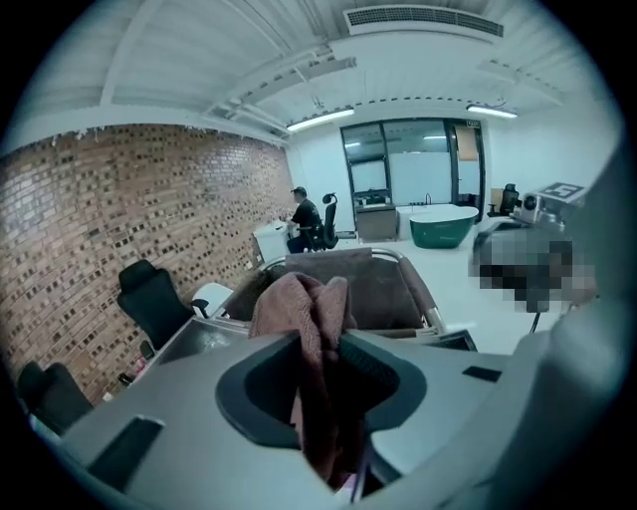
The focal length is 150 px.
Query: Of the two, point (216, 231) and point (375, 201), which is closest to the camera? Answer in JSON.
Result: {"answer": "point (216, 231)"}
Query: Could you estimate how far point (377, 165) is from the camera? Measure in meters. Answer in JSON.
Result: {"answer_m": 4.4}
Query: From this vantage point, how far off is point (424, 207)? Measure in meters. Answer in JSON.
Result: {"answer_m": 3.6}
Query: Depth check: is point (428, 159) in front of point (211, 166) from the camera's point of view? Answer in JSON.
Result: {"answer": false}
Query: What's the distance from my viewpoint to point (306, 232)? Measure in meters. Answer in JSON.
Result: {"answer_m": 2.9}
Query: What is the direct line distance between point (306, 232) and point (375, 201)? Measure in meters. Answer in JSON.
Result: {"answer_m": 2.8}
